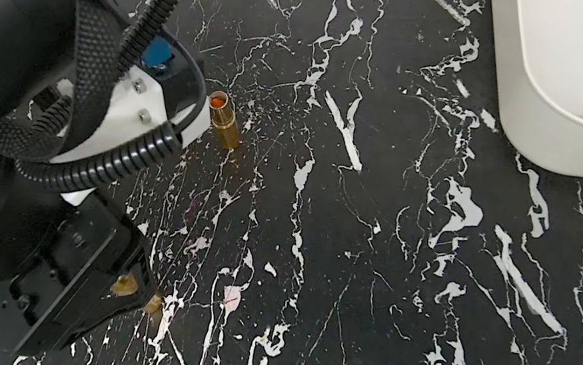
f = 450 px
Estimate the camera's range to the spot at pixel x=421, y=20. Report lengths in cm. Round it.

44 centimeters.

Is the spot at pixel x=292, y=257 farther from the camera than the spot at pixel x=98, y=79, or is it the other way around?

The spot at pixel x=292, y=257.

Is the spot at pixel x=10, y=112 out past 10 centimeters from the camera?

Yes.

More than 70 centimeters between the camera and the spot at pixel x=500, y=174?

No.

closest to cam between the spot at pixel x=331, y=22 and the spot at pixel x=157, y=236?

The spot at pixel x=157, y=236.

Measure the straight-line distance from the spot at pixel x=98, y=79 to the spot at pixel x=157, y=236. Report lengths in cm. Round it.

25 centimeters.

